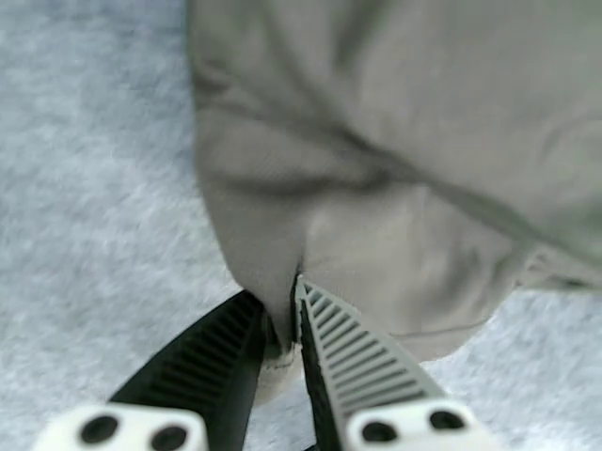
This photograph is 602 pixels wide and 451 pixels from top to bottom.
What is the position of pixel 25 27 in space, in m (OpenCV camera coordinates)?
(-0.091, -0.066, 0.141)

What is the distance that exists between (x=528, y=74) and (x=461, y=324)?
0.373 feet

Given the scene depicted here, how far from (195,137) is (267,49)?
0.042 m

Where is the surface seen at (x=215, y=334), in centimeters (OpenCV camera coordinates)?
(-2.0, 2.6, 10.1)

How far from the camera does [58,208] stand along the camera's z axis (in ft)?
0.578

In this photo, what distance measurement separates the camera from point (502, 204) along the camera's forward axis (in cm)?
17.7

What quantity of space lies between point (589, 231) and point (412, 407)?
15.0 centimetres

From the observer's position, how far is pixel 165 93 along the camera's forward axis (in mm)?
153

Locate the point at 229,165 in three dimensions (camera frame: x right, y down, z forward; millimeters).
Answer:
(-27, -23, 161)

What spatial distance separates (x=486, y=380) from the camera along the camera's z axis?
23.5 cm

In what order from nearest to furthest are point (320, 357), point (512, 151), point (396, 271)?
point (320, 357)
point (512, 151)
point (396, 271)

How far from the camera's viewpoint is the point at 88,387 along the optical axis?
23.6 cm

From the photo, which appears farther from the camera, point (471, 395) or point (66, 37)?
point (471, 395)

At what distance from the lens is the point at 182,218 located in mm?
179

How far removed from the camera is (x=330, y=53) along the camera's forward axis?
141mm

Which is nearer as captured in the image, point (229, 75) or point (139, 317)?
point (229, 75)

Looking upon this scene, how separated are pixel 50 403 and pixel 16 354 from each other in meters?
0.040

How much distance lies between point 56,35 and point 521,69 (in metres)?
0.159

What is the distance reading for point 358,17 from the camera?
0.448 ft

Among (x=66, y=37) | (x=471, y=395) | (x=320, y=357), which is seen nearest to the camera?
(x=320, y=357)

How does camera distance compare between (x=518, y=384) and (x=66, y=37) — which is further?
(x=518, y=384)

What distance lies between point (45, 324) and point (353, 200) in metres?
0.163

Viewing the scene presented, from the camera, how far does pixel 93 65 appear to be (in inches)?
5.81
